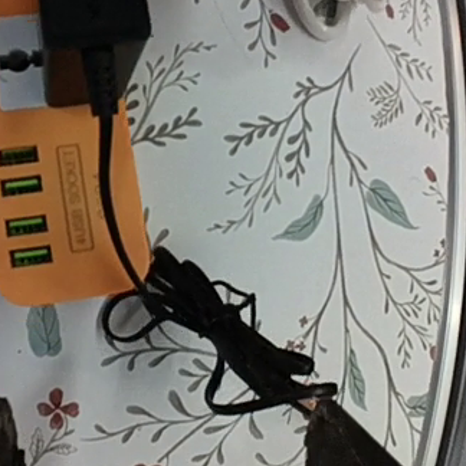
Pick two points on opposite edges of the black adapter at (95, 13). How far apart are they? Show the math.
True size ≈ 2.5 cm
Endpoints: (39, 18), (146, 9)
Apparent size = √((146 - 39)² + (18 - 9)²) = 107 px
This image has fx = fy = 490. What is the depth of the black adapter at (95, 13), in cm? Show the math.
Distance from the camera = focal length × true size / apparent size = 490 × 2.5 / 107 = 11.4 cm
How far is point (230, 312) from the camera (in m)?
0.163
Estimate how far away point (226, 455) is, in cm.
17.3
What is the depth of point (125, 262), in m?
0.146
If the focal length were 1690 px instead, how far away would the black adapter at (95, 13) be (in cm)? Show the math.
Distance from the camera = focal length × true size / apparent size = 1690 × 2.5 / 107 = 39.5 cm
